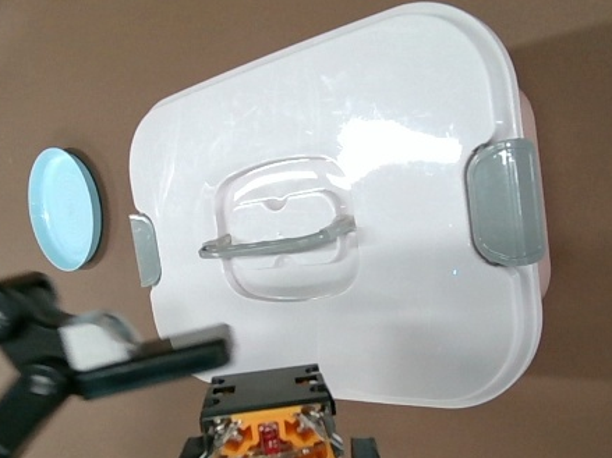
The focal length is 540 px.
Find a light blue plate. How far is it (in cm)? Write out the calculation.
Position in the image: (64, 199)
Opposite edges: (64, 151), (64, 270)
Apparent size = 270 - 151 = 119 px
Real size ≈ 18.1 cm
Depth = focal length × real size / apparent size = 540 × 18.1 / 119 = 82.1 cm
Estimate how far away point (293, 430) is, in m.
0.134
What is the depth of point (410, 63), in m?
0.299
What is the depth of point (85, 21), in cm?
72.1
